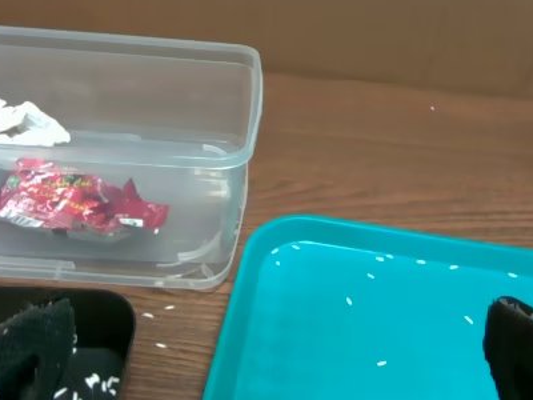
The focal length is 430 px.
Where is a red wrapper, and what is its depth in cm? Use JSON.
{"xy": [53, 199], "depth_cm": 25.7}
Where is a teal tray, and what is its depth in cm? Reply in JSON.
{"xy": [361, 300], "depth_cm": 29.5}
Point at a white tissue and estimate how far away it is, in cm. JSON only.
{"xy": [15, 126], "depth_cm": 36.5}
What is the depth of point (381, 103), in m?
0.561
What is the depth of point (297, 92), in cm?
56.6
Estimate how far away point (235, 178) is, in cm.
24.9
